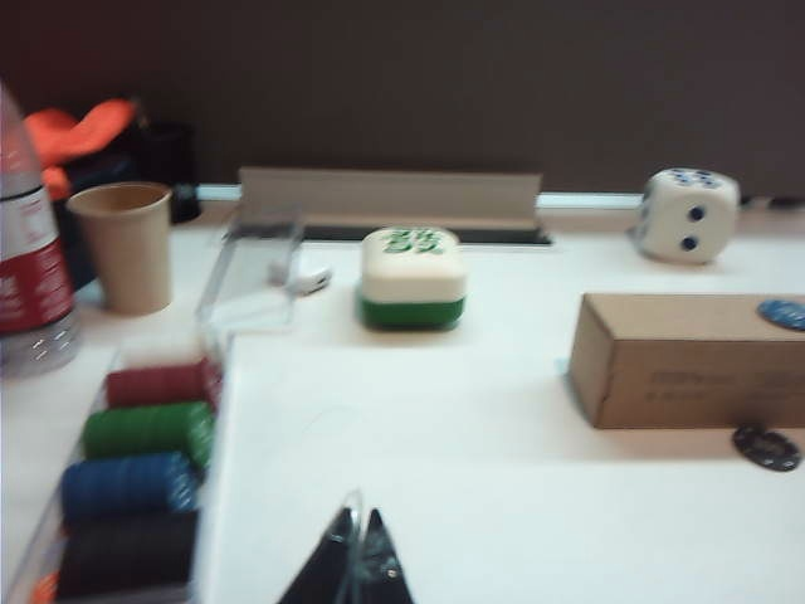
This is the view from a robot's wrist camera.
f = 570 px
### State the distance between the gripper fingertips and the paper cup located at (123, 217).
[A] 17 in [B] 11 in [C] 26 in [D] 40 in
A

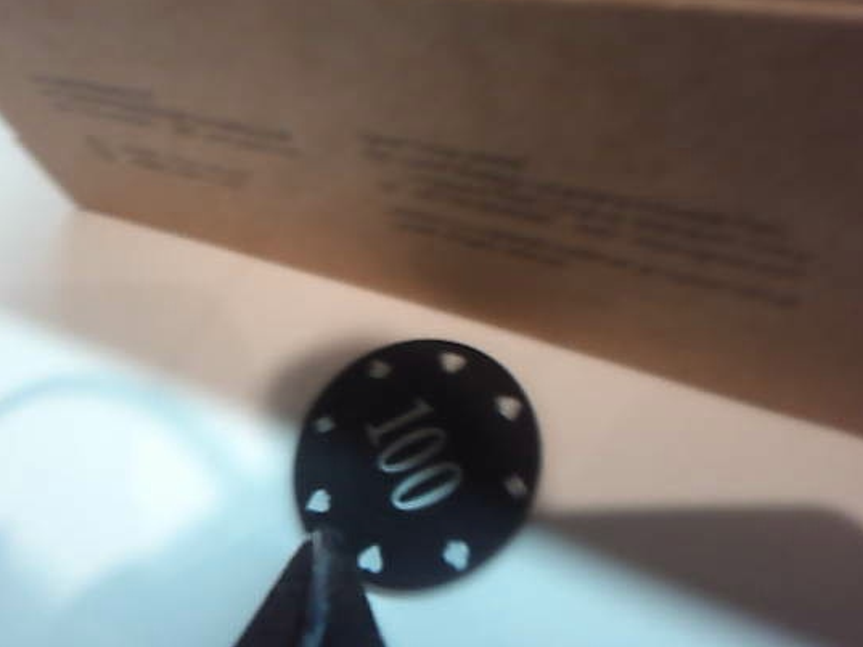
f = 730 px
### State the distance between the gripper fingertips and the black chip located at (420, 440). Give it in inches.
1 in

